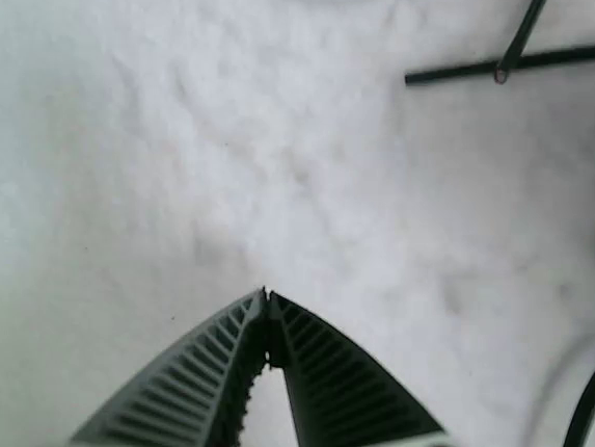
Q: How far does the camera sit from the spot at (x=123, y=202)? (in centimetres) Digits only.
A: 17.1
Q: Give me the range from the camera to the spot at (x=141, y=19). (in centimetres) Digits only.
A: 17.0
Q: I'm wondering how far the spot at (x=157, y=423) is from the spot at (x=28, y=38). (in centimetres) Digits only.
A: 16.5
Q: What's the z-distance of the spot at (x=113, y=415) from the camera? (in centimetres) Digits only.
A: 8.3
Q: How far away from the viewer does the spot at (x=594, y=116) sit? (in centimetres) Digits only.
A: 14.0
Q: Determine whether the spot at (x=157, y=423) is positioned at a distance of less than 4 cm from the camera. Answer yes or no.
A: No.
